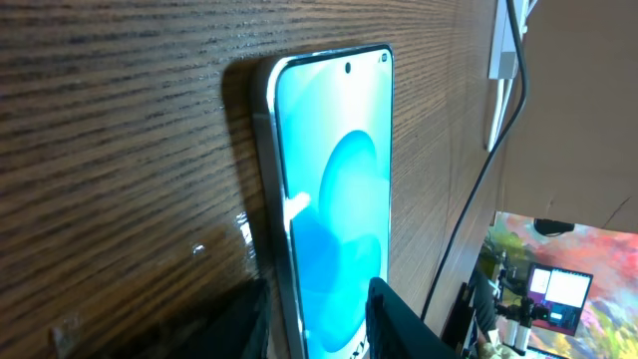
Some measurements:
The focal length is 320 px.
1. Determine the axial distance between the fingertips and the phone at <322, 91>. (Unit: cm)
Approximately 2.1 cm.
